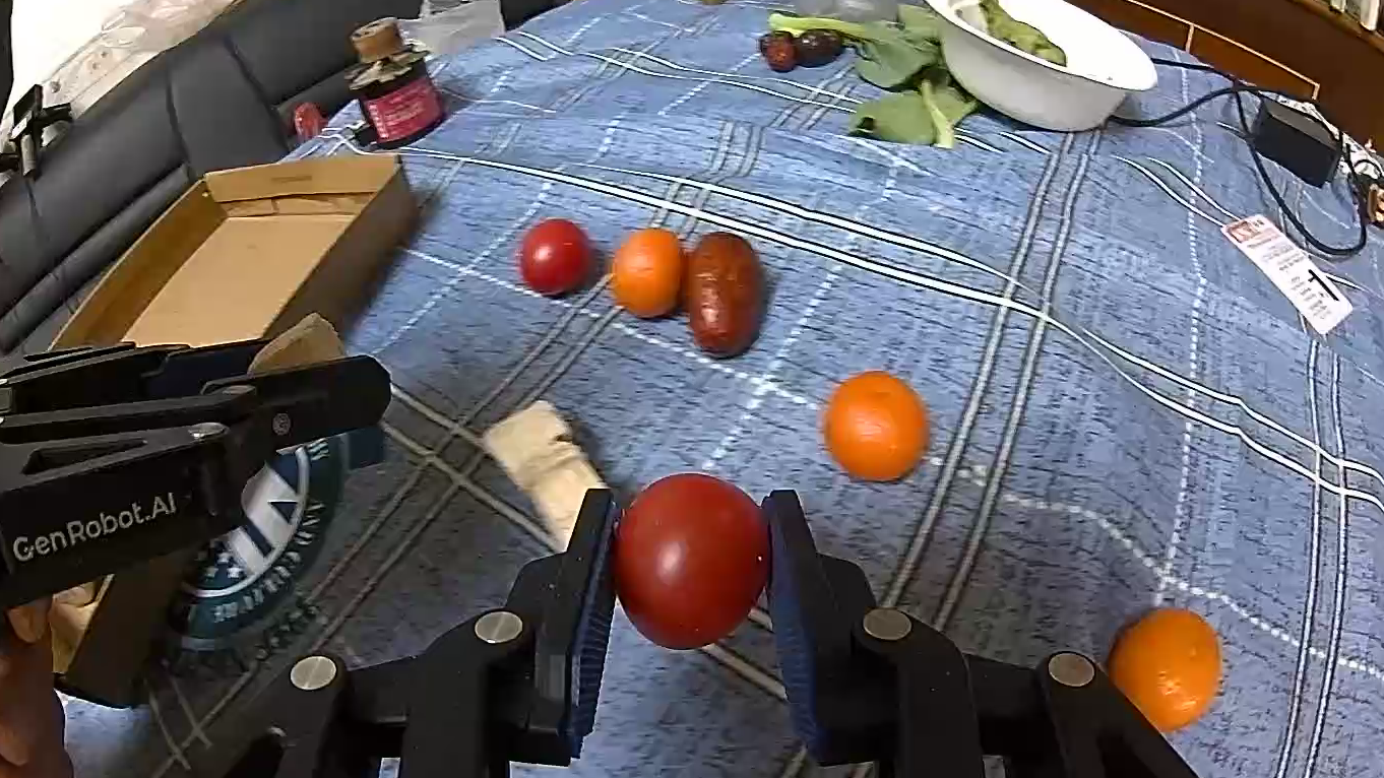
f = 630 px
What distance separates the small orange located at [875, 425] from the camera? 17.0 cm.
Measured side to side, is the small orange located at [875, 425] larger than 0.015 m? Yes.
